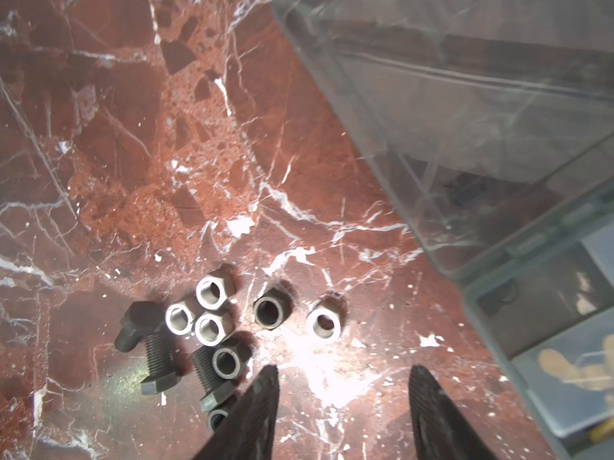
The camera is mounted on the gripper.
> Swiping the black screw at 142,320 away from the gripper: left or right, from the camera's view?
left
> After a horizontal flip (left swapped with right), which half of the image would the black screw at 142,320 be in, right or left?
right
